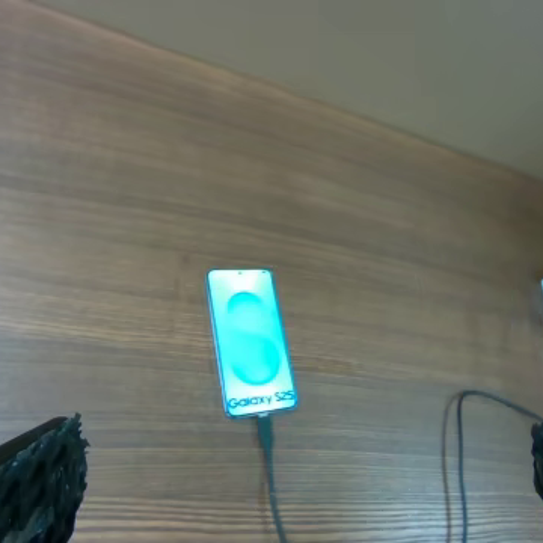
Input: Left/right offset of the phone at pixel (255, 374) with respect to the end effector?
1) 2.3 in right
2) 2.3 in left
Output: 2)
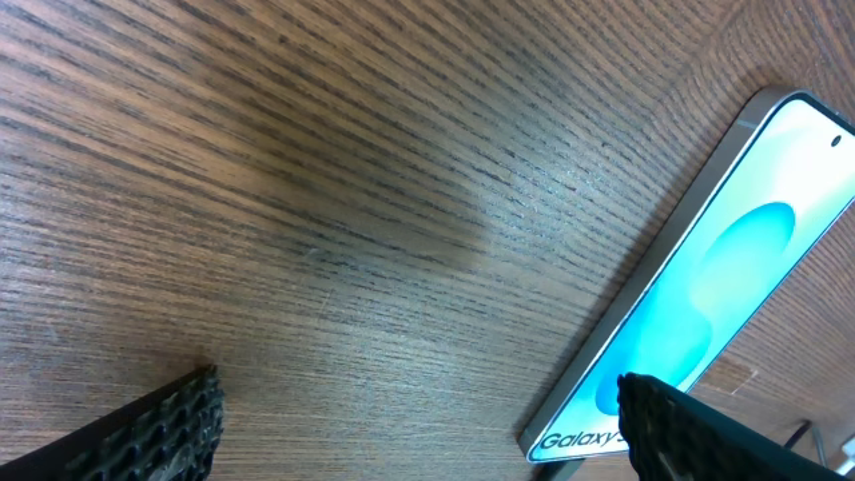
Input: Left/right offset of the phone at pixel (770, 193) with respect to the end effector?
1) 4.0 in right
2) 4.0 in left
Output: 1)
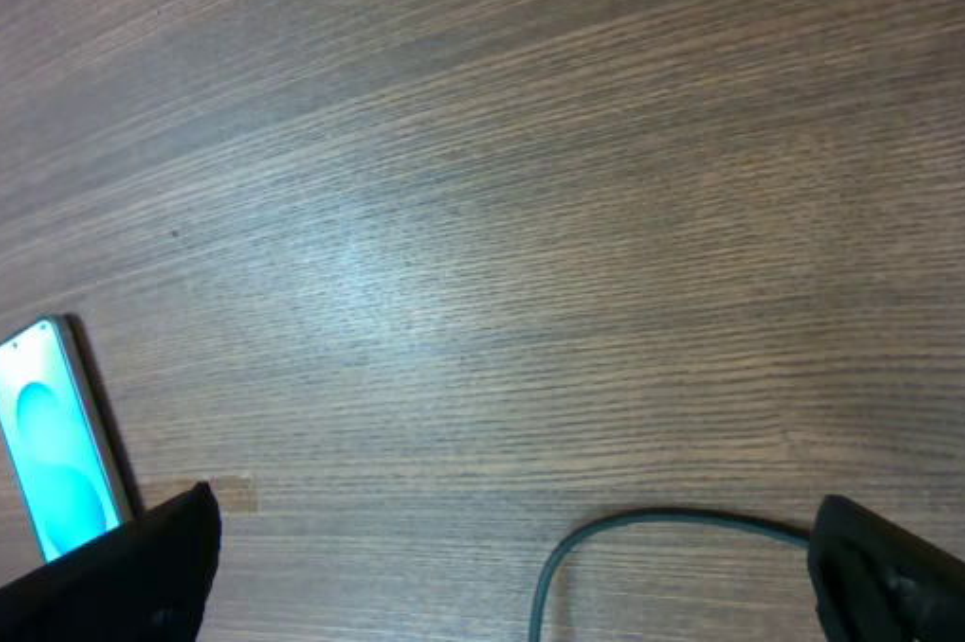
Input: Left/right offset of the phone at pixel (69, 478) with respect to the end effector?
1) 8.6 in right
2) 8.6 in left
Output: 2)
